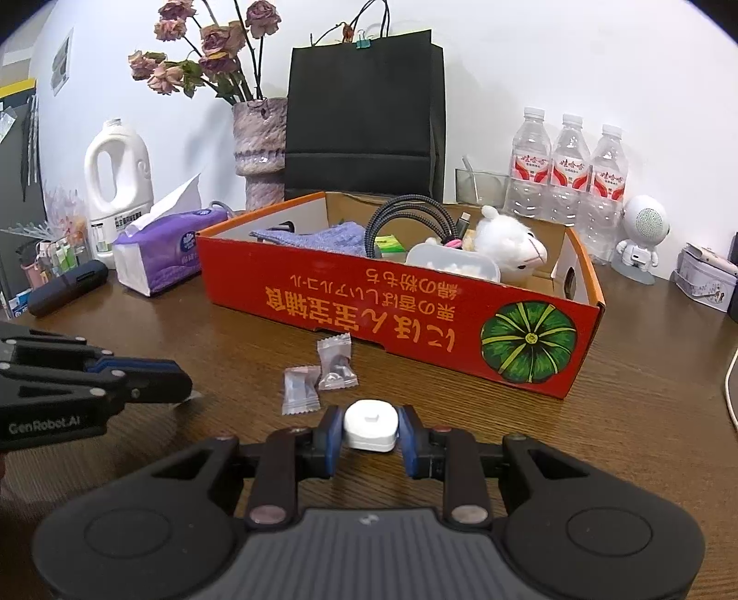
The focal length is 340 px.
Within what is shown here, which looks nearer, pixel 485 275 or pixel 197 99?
pixel 485 275

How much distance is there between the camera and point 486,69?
41.5cm

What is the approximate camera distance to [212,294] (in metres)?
0.307

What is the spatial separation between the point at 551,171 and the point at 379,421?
47.9cm

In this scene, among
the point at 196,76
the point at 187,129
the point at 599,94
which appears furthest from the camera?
the point at 187,129

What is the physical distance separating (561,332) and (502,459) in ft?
0.406

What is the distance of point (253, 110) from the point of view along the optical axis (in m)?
0.496

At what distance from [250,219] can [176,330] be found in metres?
0.143

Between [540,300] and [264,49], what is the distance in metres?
0.770

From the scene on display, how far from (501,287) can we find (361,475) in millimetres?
126

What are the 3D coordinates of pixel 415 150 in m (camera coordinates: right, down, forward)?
(0.063, -0.260, 0.437)

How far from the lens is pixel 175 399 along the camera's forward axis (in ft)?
0.561

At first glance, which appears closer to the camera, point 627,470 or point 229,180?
point 627,470

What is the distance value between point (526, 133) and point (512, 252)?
32.7 cm

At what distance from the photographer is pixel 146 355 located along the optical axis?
0.242 metres

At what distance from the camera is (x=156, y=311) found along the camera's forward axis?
308 mm

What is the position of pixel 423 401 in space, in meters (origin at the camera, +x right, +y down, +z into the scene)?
(0.032, 0.042, 0.206)

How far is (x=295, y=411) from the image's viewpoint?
0.195 meters

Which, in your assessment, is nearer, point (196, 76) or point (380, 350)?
point (380, 350)

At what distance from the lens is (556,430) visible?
0.587 ft

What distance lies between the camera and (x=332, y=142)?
0.481 metres

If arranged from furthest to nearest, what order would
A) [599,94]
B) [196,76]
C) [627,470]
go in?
[196,76], [599,94], [627,470]

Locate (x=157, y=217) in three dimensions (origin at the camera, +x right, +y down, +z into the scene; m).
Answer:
(-0.242, -0.131, 0.319)
